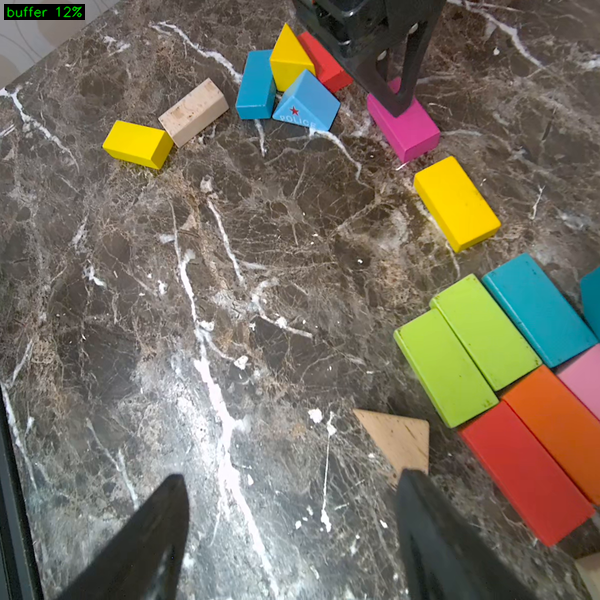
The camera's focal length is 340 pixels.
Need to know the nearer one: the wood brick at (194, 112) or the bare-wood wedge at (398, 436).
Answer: Measured from the camera, the closer of the wood brick at (194, 112) and the bare-wood wedge at (398, 436) is the bare-wood wedge.
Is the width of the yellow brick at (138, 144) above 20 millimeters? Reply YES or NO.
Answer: YES
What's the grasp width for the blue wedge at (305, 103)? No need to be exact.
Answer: The estimated width of the blue wedge at (305, 103) is 45 millimeters.
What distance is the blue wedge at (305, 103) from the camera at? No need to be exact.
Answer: The blue wedge at (305, 103) has a depth from the camera of 270 millimeters.
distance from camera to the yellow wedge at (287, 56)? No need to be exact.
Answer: Relative to the camera, the yellow wedge at (287, 56) sits at a depth of 277 millimeters.
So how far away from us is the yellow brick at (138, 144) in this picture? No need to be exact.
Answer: Seen from the camera, the yellow brick at (138, 144) lies at a depth of 307 millimeters.
